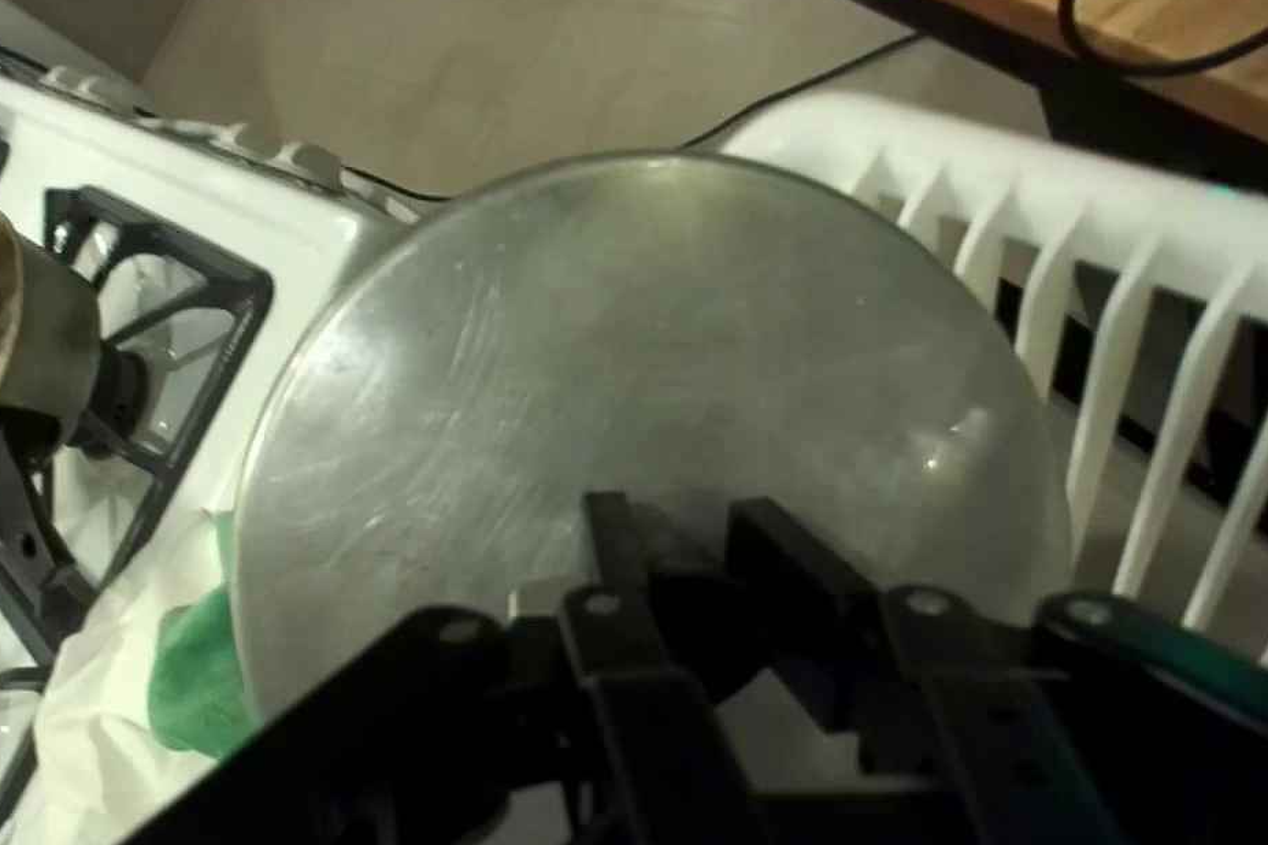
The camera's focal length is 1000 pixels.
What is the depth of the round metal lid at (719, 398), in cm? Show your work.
Real size ≈ 13.5 cm
Endpoints: (248, 459), (1014, 361)
Size in pixels = sqrt((1014 - 248)^2 + (459 - 361)^2) = 772 px
Depth = focal length * real size / size in pixels = 1000 * 13.5 / 772 = 17.5 cm
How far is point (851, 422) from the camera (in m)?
0.176
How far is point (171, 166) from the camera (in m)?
0.627
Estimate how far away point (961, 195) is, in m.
0.213
